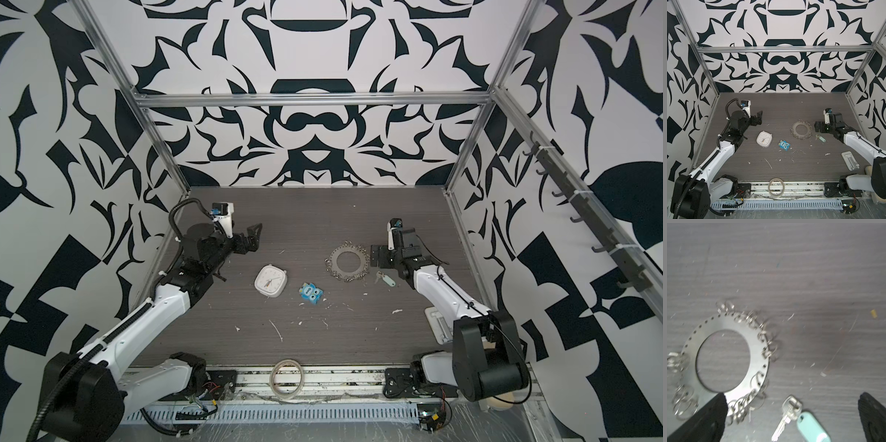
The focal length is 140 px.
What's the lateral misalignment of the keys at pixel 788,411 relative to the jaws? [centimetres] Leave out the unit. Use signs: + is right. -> -0.5
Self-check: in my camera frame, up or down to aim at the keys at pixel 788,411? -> down
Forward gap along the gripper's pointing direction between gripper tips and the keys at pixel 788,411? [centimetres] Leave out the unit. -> 4.8
